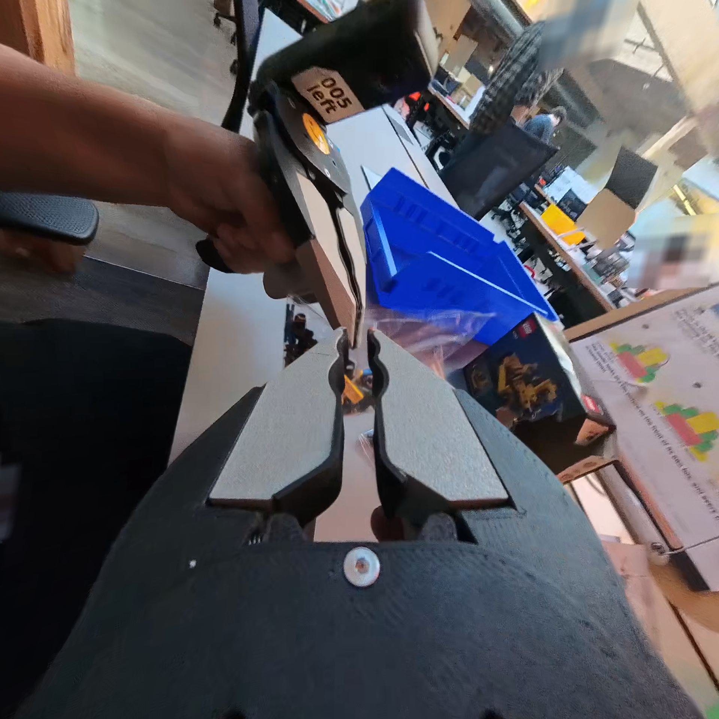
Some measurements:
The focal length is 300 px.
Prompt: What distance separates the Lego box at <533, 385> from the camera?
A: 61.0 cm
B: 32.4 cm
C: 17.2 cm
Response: B

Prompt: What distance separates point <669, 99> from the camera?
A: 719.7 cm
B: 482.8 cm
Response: B

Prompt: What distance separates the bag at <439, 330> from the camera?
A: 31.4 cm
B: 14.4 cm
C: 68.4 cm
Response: B

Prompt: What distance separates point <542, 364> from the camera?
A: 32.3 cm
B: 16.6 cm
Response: A

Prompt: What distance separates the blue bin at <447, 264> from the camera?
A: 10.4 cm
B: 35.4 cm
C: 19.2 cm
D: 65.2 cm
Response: B

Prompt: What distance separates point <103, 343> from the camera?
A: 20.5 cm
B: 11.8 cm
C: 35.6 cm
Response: C

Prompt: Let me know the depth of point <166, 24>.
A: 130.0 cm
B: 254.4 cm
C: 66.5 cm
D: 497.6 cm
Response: B

